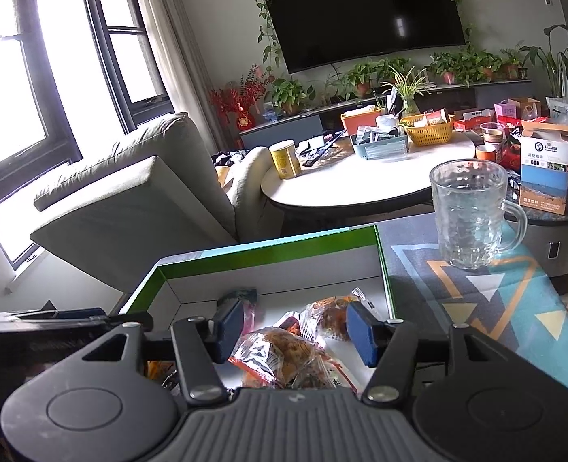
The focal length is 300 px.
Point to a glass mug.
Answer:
(472, 214)

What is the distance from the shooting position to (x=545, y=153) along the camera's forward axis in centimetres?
47.9

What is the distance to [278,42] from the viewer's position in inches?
83.05

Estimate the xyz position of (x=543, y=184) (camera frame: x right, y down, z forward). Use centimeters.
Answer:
(61.9, -11.4, 51.8)

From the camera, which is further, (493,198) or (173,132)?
(173,132)

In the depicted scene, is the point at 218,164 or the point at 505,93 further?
the point at 505,93

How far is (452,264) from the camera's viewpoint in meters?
0.289

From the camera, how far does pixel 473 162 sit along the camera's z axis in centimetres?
28.1

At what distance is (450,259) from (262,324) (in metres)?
0.214

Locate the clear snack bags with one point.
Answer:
[287,351]

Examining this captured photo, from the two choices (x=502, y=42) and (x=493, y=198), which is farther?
(x=502, y=42)

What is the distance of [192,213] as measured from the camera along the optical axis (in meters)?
0.659

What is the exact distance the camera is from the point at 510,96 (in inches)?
71.33

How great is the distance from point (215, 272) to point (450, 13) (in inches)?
106.65

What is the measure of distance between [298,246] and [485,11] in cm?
288.7

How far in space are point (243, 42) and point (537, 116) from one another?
2.483 meters

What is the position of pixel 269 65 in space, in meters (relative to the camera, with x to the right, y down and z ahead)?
(-0.133, -1.364, 2.227)

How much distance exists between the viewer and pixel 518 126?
68.7cm

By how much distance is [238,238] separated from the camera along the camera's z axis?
88.6 centimetres
